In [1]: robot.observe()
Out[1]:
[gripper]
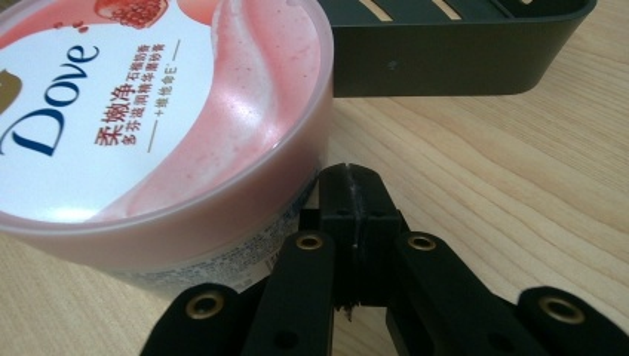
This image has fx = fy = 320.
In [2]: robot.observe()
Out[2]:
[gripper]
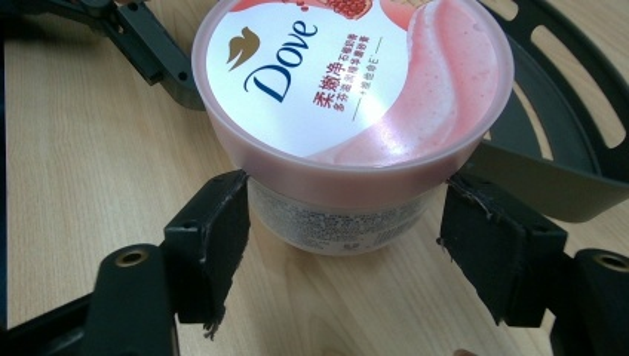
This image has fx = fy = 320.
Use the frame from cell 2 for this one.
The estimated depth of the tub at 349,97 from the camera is 3.2 inches.
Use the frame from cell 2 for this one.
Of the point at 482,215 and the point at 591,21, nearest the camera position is the point at 482,215.
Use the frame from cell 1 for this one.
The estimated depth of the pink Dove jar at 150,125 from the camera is 2.7 inches.
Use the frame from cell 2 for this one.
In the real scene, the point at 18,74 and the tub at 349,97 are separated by 10.2 inches, point to point.
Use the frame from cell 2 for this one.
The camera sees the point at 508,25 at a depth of 10.6 inches.
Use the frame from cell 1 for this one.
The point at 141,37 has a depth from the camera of 3.2 inches.
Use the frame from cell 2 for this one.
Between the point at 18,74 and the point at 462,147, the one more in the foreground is the point at 462,147.
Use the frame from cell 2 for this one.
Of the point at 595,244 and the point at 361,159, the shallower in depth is the point at 361,159.
